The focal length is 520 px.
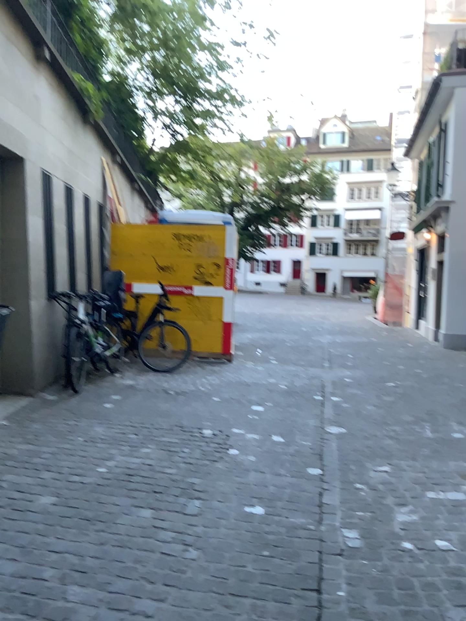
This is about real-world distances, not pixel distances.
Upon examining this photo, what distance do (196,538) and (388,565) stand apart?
0.90m

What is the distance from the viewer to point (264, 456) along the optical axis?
374cm

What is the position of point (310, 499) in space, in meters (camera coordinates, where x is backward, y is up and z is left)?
(-3.04, -1.15, -0.46)

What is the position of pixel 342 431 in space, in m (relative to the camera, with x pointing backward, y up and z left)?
(-4.37, -1.08, -0.93)

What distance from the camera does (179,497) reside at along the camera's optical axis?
2961mm

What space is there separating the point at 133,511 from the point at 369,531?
1238 mm

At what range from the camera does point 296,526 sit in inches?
107

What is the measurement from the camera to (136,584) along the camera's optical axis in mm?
2129

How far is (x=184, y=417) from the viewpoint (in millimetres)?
4605

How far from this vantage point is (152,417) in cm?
456

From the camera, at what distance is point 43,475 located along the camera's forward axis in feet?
10.4

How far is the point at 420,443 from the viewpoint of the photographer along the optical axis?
4.04 m

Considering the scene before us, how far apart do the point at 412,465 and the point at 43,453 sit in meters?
2.56

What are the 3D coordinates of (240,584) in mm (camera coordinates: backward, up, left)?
(-2188, -1191, -35)

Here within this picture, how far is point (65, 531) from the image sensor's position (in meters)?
2.50
